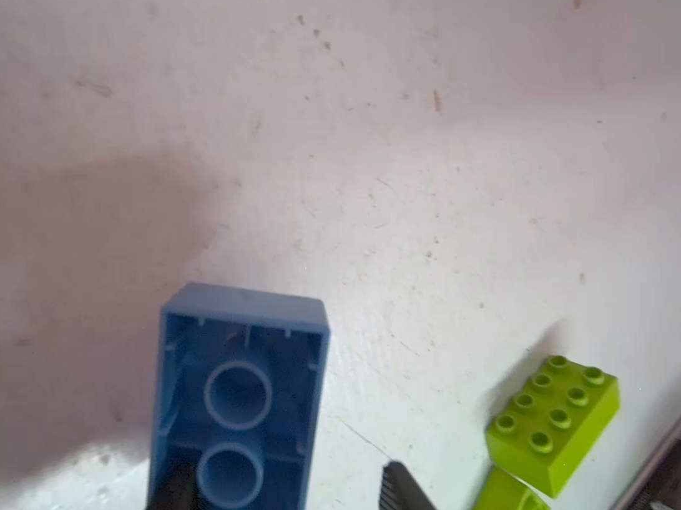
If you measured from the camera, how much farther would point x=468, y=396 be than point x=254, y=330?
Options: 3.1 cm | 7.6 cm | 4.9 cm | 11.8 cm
11.8 cm

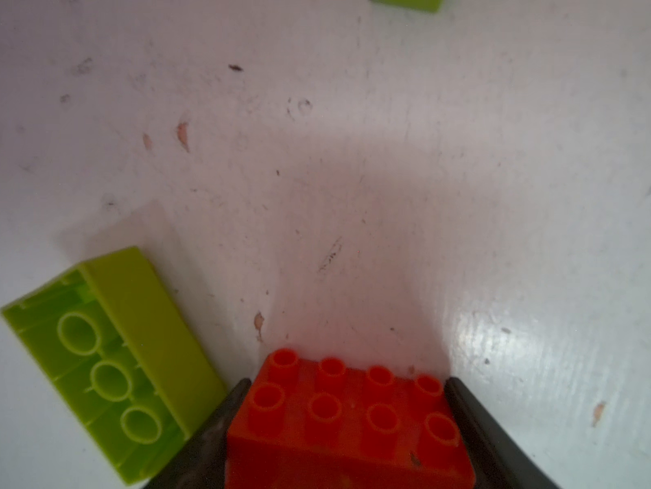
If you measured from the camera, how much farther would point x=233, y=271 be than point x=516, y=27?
3.0 cm

